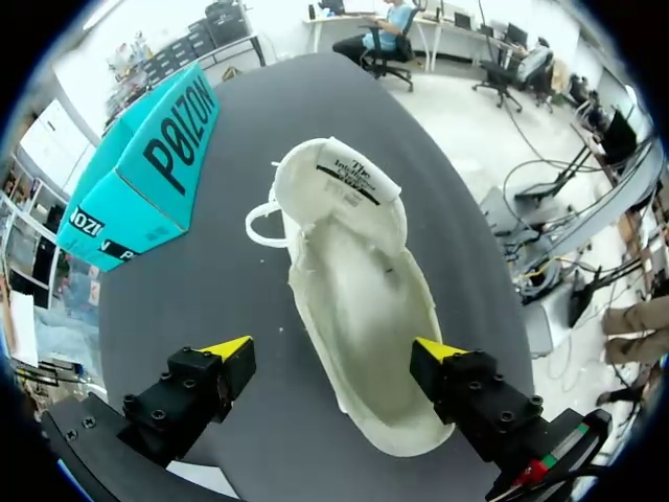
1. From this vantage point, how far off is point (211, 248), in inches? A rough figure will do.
10 in
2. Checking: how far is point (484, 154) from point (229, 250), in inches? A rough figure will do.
70 in
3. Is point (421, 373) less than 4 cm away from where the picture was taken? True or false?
false
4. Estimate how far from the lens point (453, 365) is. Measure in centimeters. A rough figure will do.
7 cm
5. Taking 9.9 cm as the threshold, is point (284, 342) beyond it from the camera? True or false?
true
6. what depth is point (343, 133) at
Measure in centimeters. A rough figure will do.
32 cm
